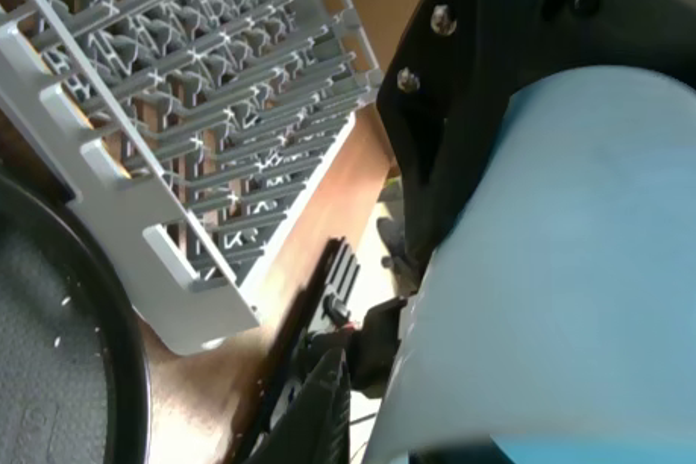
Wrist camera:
fingertips to the round black tray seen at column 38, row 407 ... Left by 224 mm, then down by 191 mm, then forward by 154 mm.
